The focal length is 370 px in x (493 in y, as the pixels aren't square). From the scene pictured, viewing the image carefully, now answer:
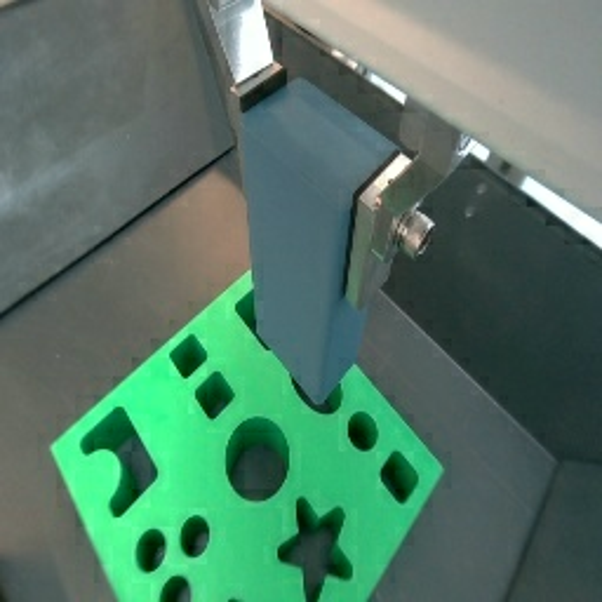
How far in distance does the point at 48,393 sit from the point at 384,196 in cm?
38.5

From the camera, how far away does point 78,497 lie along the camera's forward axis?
278 millimetres

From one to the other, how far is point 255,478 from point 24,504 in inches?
7.93

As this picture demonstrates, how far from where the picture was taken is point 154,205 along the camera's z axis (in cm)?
48.3

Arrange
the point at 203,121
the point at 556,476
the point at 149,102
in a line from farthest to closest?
the point at 203,121 > the point at 149,102 > the point at 556,476

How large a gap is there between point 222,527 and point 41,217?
335mm

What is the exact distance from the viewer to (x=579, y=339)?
315mm

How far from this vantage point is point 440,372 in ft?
1.321

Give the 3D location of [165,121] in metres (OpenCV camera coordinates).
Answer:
(-0.172, -0.181, 0.489)

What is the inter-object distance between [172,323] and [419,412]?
0.903 feet

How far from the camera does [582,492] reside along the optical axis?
33.1cm

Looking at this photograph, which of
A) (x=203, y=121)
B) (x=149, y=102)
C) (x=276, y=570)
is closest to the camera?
(x=276, y=570)

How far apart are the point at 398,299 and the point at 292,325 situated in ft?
0.971

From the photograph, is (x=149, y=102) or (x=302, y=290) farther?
(x=149, y=102)

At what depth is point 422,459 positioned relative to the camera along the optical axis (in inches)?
12.14

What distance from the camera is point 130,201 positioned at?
1.523ft

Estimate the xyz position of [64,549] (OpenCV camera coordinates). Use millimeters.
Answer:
(-193, 157, 306)

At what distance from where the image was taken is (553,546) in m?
0.316

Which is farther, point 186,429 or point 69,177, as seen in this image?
point 69,177

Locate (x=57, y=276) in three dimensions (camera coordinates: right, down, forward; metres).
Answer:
(-0.276, -0.022, 0.425)

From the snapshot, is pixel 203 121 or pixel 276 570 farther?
pixel 203 121

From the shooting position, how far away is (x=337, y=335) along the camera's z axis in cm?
15.7

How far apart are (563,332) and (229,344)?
0.301m
